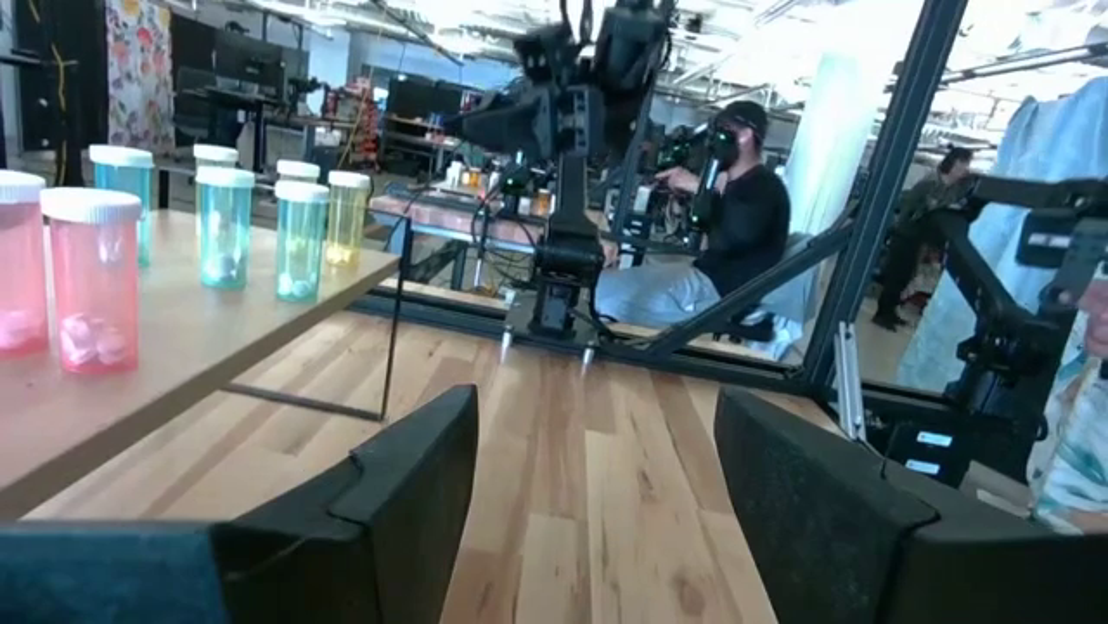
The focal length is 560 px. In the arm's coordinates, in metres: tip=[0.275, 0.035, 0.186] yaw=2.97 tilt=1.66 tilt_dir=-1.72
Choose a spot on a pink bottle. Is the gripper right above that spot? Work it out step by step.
Pink bottle: at (94, 215)
Where the gripper would land: below the picture
Error right in the picture ≈ -0.164 m
Error up in the picture ≈ 0.080 m
Picture right, in the arm's axes = (cos(yaw), sin(yaw)) = (cos(2.97), sin(2.97)) = (-0.985, 0.171)
Picture up, in the arm's axes = (-sin(yaw), cos(yaw)) = (-0.171, -0.985)
Move = error right × picture right + error up × picture up = -0.164 × (-0.985, 0.171) + 0.080 × (-0.171, -0.985) = (0.148, -0.107) m
Target = tip + move = (0.275, 0.035) + (0.148, -0.107) = (0.423, -0.072) m
Length of the move = √(0.148² + (-0.107)²) = 0.183 m
Lined up (within 0.02 m)? 0.183 ≥ 0.02, so no
